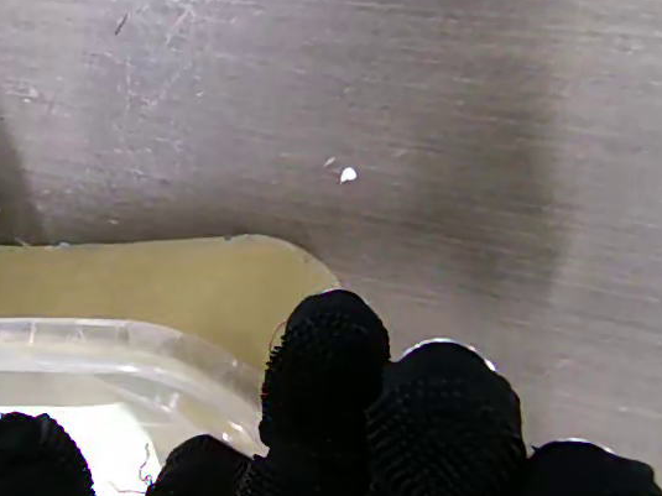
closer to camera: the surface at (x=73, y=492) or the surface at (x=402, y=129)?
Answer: the surface at (x=73, y=492)
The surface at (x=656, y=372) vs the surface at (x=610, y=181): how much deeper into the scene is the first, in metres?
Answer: approximately 0.024 m
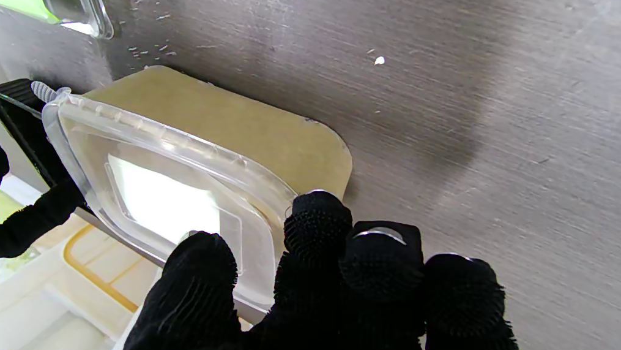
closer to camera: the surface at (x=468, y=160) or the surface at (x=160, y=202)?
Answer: the surface at (x=468, y=160)
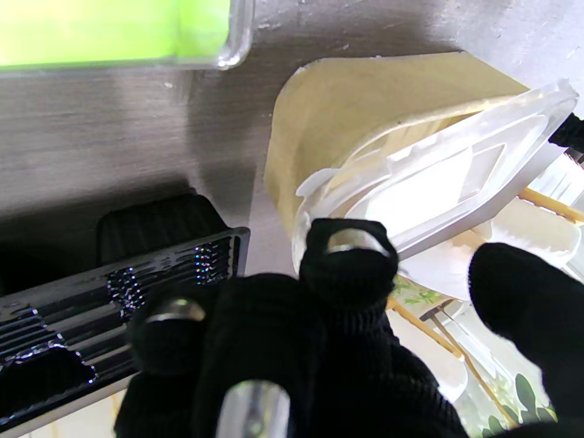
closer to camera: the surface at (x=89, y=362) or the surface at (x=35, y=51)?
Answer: the surface at (x=35, y=51)
